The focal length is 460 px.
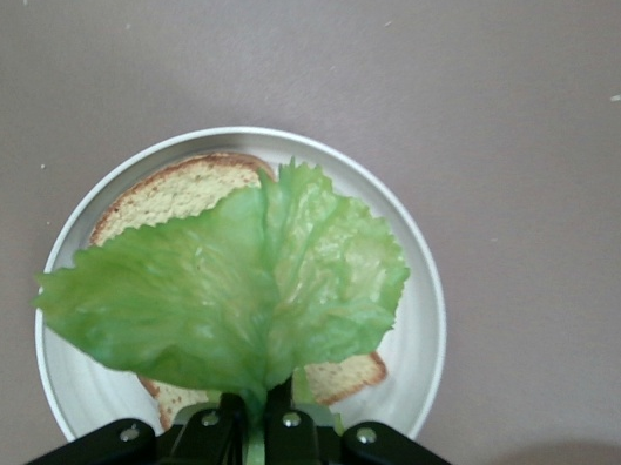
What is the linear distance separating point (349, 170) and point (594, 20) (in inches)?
6.56

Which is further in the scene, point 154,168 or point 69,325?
point 154,168

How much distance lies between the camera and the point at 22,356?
9.48 inches

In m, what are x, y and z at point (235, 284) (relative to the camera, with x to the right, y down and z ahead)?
(-0.021, 0.014, 0.124)

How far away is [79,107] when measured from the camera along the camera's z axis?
0.237 metres

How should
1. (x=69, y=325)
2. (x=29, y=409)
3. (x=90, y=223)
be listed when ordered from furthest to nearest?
(x=29, y=409)
(x=90, y=223)
(x=69, y=325)

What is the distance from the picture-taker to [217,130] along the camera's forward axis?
0.219 m

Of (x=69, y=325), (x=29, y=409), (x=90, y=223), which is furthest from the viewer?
(x=29, y=409)

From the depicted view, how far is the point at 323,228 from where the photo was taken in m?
0.131

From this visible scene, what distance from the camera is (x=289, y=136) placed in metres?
0.224

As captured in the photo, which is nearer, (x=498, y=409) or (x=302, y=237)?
(x=302, y=237)

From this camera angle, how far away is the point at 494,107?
9.95 inches

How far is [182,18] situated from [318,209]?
170 mm

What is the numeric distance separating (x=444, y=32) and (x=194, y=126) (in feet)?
0.481

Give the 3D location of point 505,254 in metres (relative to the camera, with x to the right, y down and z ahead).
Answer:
(0.108, 0.012, 0.256)

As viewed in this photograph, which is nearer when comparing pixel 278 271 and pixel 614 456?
pixel 278 271

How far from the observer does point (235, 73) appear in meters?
0.242

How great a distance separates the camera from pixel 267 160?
23.0 centimetres

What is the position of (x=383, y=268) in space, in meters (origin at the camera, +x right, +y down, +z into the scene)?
(0.021, 0.011, 0.136)

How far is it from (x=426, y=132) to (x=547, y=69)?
3.02 inches

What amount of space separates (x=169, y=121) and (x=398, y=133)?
124 millimetres

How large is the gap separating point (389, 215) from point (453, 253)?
49 millimetres

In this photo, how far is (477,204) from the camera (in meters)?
0.254
